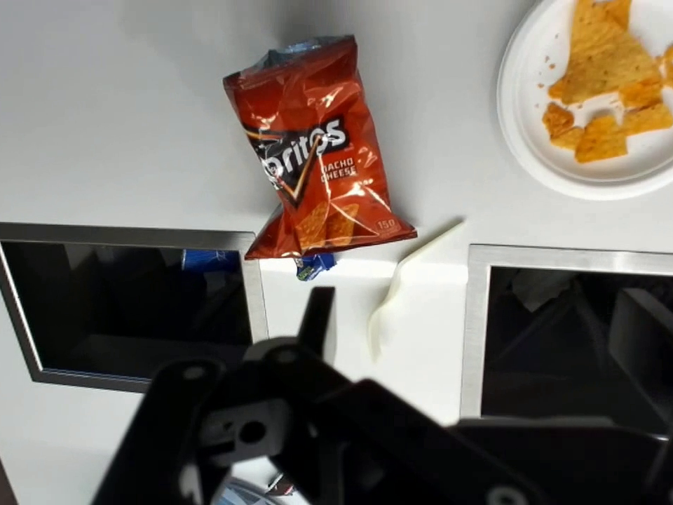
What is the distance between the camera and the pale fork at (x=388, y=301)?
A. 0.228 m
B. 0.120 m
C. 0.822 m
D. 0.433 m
D
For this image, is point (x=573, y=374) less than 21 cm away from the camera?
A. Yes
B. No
B
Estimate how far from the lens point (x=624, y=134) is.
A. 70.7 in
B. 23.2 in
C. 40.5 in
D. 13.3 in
D
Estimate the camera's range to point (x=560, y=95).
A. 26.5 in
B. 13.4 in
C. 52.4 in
B
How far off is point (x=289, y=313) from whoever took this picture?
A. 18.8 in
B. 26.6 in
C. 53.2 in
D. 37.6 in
A
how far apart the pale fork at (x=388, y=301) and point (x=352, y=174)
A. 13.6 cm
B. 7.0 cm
A
